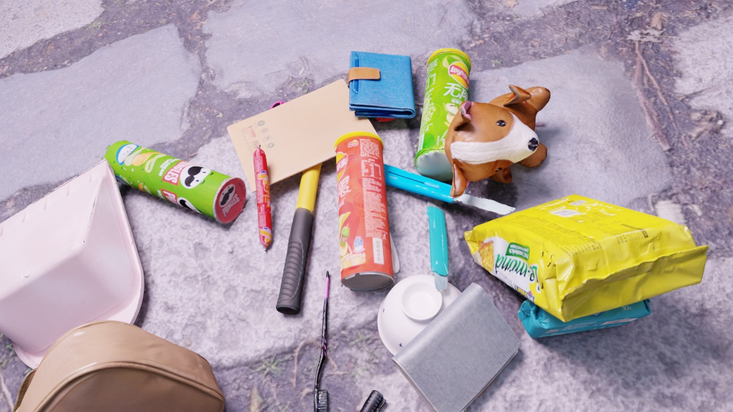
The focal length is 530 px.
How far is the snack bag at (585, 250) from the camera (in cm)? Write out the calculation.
Edges: (464, 234), (707, 249)
Actual span ≈ 27.0 cm
Span in the image = √((707 - 464)² + (249 - 234)²) = 243 px
Depth = focal length × actual span / span in the image = 530 × 27.0 / 243 = 58.9 cm
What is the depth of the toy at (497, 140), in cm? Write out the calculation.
Edges: (509, 85), (509, 182)
Actual span ≈ 13.0 cm
Span in the image = 182 - 85 = 97 px
Depth = focal length × actual span / span in the image = 530 × 13.0 / 97 = 71.0 cm
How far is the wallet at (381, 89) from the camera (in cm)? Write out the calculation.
Edges: (381, 53), (381, 117)
Actual span ≈ 10.2 cm
Span in the image = 117 - 53 = 64 px
Depth = focal length × actual span / span in the image = 530 × 10.2 / 64 = 84.5 cm
